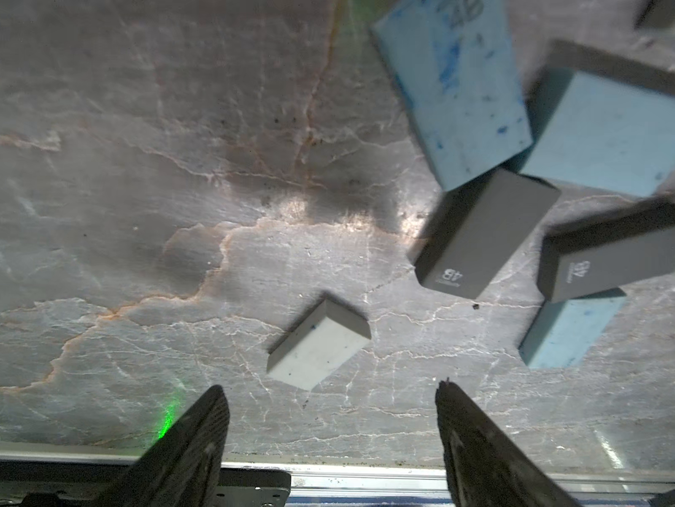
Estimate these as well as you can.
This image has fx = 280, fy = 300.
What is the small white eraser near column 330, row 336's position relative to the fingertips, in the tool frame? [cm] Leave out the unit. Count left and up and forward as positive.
[0.1, 0.4, 2.5]

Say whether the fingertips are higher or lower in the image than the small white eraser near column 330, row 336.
lower

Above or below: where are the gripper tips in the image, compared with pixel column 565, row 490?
above

